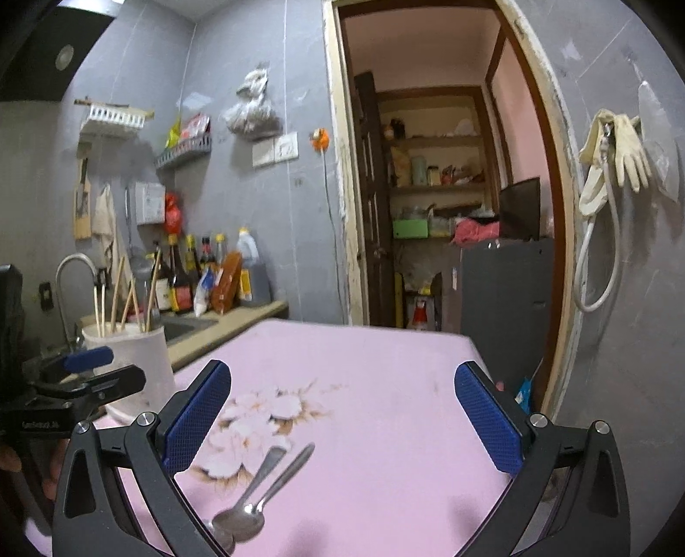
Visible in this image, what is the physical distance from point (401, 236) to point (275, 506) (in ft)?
5.883

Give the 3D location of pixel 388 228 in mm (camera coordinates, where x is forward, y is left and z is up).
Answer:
(1617, -284, 308)

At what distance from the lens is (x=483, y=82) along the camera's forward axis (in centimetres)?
142.7

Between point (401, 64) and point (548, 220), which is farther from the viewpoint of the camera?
point (401, 64)

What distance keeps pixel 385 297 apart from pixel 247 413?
47.75 inches

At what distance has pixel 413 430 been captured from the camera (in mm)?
241

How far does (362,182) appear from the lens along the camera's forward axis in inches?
33.57

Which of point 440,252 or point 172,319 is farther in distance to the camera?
point 440,252

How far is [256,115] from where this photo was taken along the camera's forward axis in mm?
691

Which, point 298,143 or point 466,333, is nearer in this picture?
point 298,143

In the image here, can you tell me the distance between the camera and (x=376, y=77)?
169.4 cm

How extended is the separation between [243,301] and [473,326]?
91.0 cm

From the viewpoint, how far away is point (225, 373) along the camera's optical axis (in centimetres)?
9.6

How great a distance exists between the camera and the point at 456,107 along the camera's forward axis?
5.461 ft

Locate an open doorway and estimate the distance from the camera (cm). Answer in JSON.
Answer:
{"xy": [442, 190], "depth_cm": 181.4}

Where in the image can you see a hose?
(615, 219)

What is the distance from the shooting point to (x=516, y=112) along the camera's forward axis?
1.061m

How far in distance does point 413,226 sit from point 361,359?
60.24 inches

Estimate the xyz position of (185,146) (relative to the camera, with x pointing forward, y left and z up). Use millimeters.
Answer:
(767, 573, 486)
